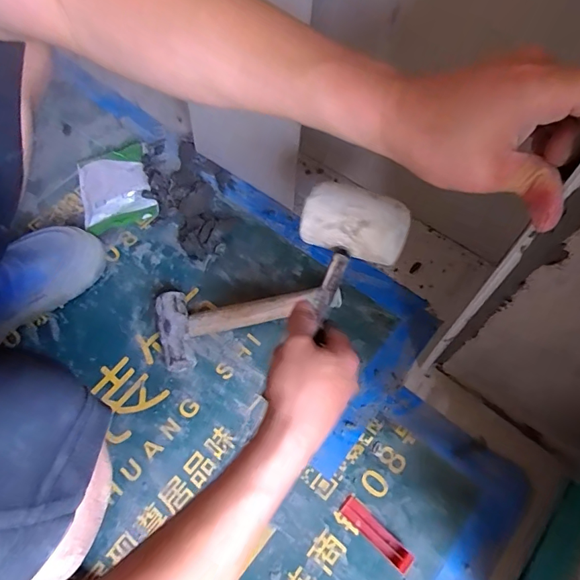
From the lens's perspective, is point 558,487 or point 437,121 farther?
point 558,487

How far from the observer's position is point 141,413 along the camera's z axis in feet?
1.81

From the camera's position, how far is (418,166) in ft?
0.87

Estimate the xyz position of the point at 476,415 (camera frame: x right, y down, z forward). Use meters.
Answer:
(0.232, 0.157, 0.540)

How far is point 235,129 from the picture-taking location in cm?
68.2

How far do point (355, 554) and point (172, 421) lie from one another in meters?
0.26

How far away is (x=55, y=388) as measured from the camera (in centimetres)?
21.9

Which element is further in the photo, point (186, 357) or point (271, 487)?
point (186, 357)

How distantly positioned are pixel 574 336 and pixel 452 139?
8.79 inches

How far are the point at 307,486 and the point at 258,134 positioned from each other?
0.50 meters

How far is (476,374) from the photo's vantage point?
1.701 ft

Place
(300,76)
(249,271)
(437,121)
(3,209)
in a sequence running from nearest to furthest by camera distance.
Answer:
(437,121), (300,76), (3,209), (249,271)

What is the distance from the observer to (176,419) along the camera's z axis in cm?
54.5

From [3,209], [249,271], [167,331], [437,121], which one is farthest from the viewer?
[249,271]

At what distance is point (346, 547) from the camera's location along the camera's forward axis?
0.48m

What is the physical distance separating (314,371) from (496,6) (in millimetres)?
394

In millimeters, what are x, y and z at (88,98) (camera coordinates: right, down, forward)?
(-370, -352, 798)

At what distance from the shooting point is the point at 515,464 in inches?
20.07

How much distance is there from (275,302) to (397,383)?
188mm

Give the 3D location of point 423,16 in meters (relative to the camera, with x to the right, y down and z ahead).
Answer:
(0.140, -0.287, 0.456)

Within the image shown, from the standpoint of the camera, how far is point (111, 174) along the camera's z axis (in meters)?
0.70

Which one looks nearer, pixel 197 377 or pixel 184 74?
pixel 184 74

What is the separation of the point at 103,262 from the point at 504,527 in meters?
0.62
